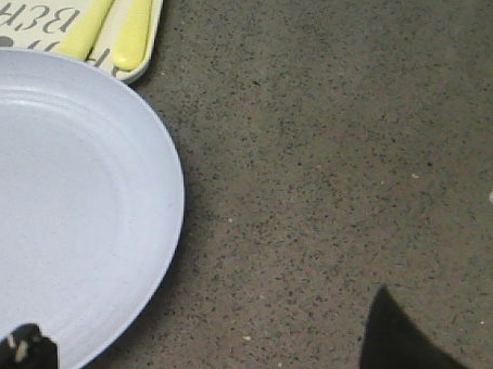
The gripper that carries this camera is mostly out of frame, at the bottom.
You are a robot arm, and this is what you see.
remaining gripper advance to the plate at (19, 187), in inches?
8.0 in.

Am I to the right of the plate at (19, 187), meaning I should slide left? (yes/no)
Yes.

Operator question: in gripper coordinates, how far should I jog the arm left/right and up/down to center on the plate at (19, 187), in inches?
Left: 4.3 in; down: 1.0 in.

